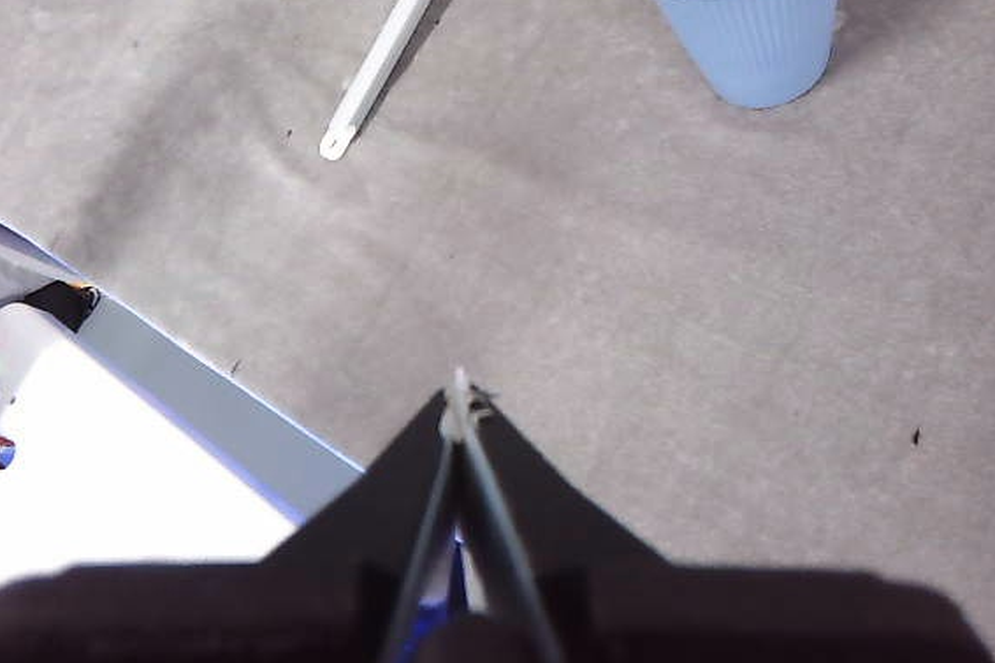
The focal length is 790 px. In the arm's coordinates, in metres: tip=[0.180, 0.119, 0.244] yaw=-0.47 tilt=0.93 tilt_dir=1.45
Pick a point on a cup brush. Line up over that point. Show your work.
Cup brush: pixel (410, 2)
Where the gripper would land: (702, 587)
Error right in the picture ≈ -0.129 m
Error up in the picture ≈ 0.334 m
Picture right, in the arm's axes = (cos(yaw), sin(yaw)) = (cos(-0.47), sin(-0.47)) = (0.892, -0.453)
Picture up, in the arm's axes = (-sin(yaw), cos(yaw)) = (0.453, 0.892)
Move = error right × picture right + error up × picture up = -0.129 × (0.892, -0.453) + 0.334 × (0.453, 0.892) = (0.036, 0.356) m
Target = tip + move = (0.180, 0.119) + (0.036, 0.356) = (0.216, 0.475) m
Distance to move = √(0.036² + 0.356²) = 0.358 m
Lined up already (within 0.02 m)? 0.358 ≥ 0.02, so no
